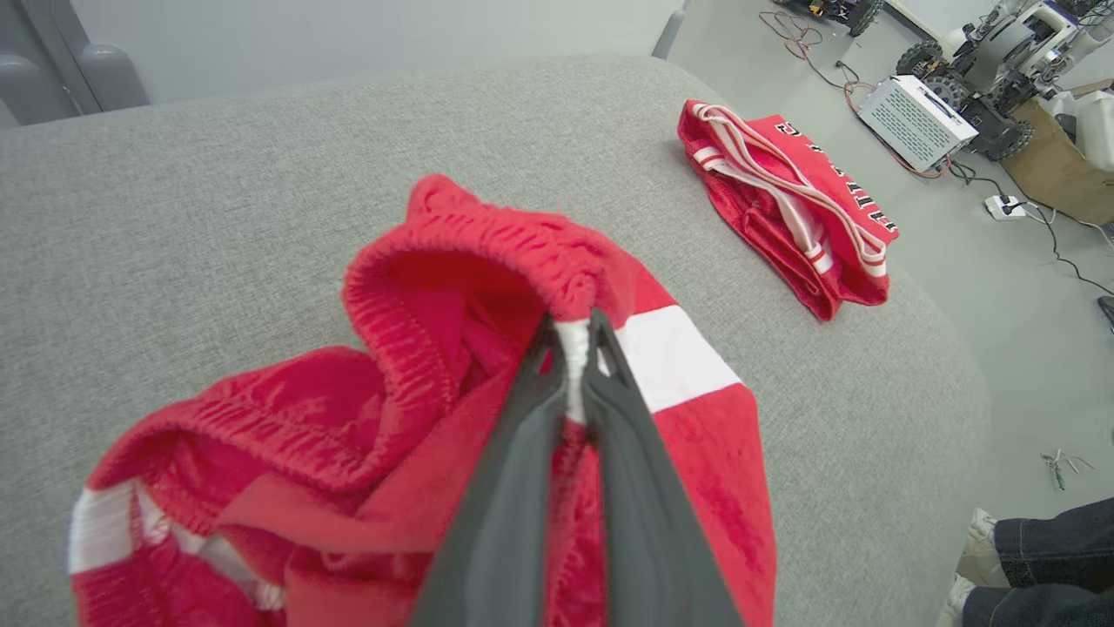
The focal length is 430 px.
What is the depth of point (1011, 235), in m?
1.575
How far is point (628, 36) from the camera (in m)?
0.863
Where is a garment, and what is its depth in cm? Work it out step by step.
Pixel: (790, 201)
Edges: (694, 100), (885, 300)
Size in pixels = √((885 − 694)² + (300 − 100)²) = 277 px
Actual size ≈ 18.7 cm
Distance = focal length × actual size ÷ size in pixels = 430 × 18.7 ÷ 277 = 29.0 cm
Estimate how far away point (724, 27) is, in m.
1.765
